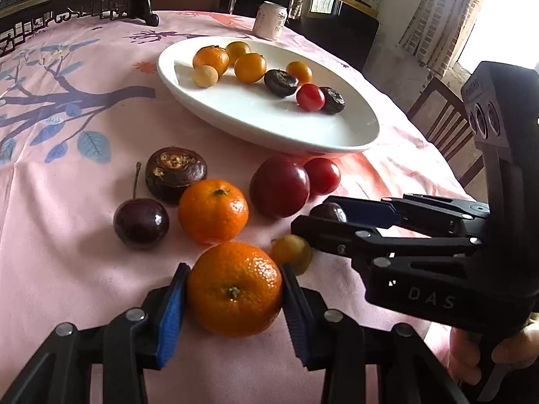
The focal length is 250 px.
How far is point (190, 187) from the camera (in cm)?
13.4
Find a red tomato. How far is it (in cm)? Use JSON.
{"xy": [309, 97], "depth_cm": 23.7}
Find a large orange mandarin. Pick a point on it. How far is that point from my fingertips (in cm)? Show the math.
Where the fingertips would meet: at (232, 270), depth ≈ 13.1 cm
Large orange mandarin: at (234, 283), depth ≈ 9.5 cm
Forward = object depth - fingertip depth = 9.5 - 13.1 = -3.6 cm
Right of the fingertips ≈ 0.1 cm
Down from the fingertips ≈ -0.4 cm
Distance = √(forward² + right² + down²) = √((-3.6)² + 0.1² + (-0.4)²) = 3.6 cm
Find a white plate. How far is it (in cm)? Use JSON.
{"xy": [245, 111], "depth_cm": 22.4}
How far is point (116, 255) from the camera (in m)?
0.123
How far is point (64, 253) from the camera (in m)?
0.114
